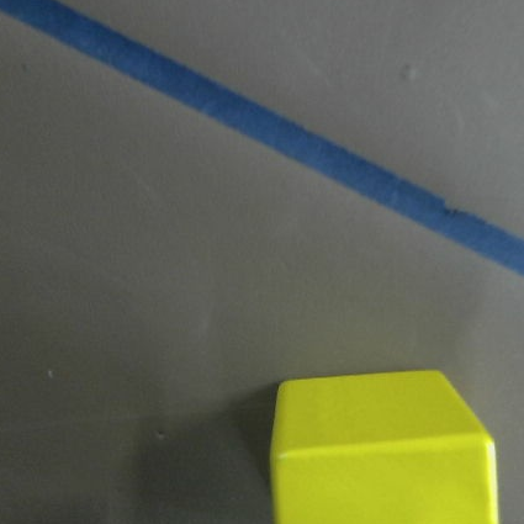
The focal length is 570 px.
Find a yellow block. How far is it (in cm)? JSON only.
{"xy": [385, 449], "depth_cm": 12.5}
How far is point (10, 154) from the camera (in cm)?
16.6
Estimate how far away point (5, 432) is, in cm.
17.3
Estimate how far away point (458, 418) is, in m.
0.14
